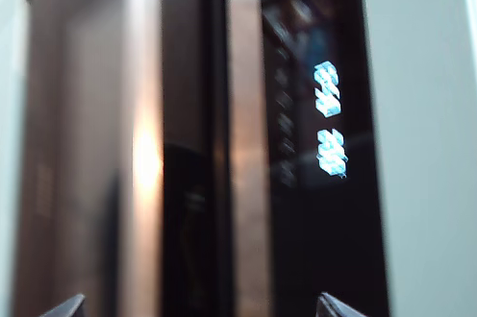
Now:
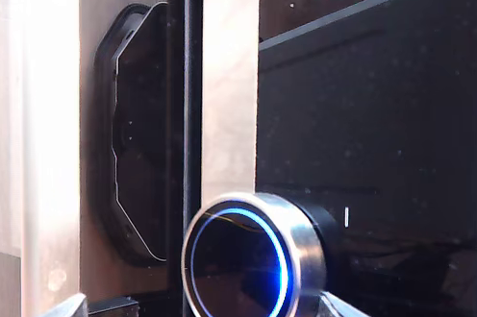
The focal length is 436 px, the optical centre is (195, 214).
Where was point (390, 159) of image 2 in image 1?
hidden
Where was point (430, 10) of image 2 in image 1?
[348, 238]
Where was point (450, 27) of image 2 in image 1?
[358, 248]
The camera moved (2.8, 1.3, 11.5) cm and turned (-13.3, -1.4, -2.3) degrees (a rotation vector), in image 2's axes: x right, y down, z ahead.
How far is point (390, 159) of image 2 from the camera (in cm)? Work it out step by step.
Match in image 1: hidden, so can't triangulate
Estimated depth ≈ 11.5 cm
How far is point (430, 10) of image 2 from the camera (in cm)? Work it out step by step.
Match in image 1: (348, 238)
Lens distortion: small
With the camera's turn undone = (348, 238) rotated by (13.3, 1.4, 2.3) degrees = (363, 142)
Parallax in y = 142 - 10 = 132 px
Pixels from centre = 142 - 214 = -72 px
Depth = (focal length * move down - pixels from centre * move ahead) / parallax = (436 * 1.3 - (-72) * 11.5) / 132 = (566.8 - (-828)) / 132 = 1394.8 / 132 = 10.6 cm
